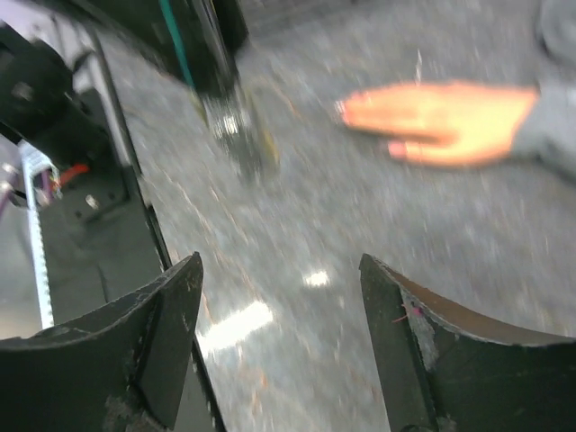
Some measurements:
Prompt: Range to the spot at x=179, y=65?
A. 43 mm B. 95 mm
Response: B

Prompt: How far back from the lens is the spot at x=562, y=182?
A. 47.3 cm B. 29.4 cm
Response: B

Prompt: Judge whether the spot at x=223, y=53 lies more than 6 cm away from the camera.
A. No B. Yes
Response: B

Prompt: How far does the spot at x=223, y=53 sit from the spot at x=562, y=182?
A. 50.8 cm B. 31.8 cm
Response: B

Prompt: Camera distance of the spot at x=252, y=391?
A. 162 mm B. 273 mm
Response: B

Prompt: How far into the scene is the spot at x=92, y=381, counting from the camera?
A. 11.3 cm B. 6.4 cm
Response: B

